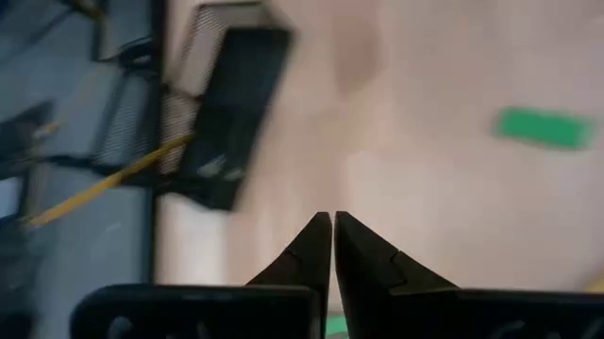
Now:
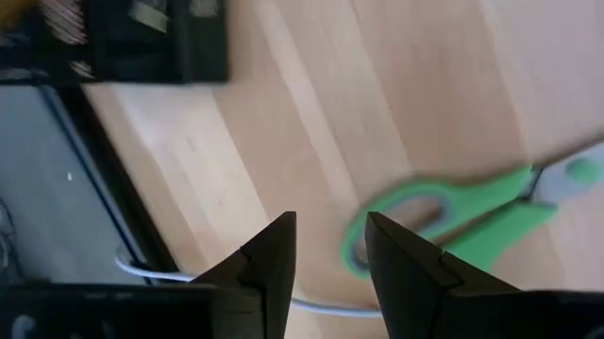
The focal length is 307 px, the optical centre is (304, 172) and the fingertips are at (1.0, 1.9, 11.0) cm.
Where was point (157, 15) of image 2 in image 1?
[212, 171]
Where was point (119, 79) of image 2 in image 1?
[179, 194]
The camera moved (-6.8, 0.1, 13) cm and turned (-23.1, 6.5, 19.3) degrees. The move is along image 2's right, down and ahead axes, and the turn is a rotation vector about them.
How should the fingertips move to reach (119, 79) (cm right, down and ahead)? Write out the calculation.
In image 1: (179, 194)
Lens distortion: small, but the shift is too small to rely on once the turn is undone
Depth by eye ≈ 16.6 cm
Right of the camera ≈ -10.2 cm
Down from the camera ≈ -5.1 cm
Offset = (right, down, depth) - fingertips = (-10.2, -5.1, 16.6) - (1.0, 1.9, 11.0) = (-11.2, -7.0, 5.6) cm
Between the fingers? no
